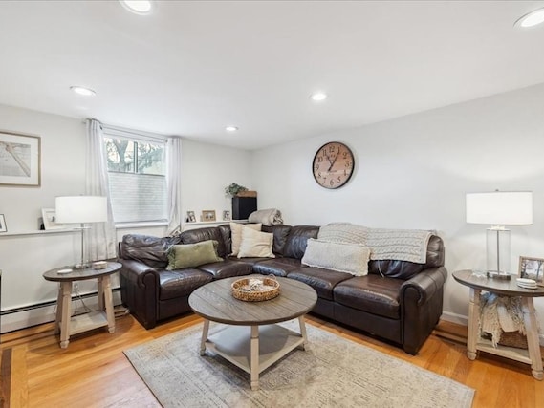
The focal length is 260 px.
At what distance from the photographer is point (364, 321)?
2.37m

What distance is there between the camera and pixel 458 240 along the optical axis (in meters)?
2.67

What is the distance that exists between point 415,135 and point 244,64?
85.4 inches

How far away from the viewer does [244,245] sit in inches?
150

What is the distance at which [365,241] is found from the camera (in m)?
3.05

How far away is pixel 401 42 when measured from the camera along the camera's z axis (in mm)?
1633

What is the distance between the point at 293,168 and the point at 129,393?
11.2 feet

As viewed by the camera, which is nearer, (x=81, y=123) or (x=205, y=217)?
(x=81, y=123)

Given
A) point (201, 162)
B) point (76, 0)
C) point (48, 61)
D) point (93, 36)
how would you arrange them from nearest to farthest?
point (76, 0), point (93, 36), point (48, 61), point (201, 162)

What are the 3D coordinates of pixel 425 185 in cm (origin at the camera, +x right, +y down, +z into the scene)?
(176, -21, 290)

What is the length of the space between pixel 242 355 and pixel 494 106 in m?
3.20

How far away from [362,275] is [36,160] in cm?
378

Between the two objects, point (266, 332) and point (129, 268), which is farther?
point (129, 268)

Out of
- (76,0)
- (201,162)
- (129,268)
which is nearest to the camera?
(76,0)

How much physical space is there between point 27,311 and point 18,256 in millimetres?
578

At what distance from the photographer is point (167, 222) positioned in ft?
12.5

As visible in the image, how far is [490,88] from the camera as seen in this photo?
7.57 feet

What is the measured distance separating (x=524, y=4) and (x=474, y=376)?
2.38m

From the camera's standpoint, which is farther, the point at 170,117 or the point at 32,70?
the point at 170,117

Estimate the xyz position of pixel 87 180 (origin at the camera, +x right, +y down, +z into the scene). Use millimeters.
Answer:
(-2204, -286, 3100)

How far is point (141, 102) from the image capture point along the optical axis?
2.59 metres

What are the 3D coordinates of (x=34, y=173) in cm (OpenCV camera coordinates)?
(-258, -33, 283)

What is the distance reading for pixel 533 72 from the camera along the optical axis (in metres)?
2.02
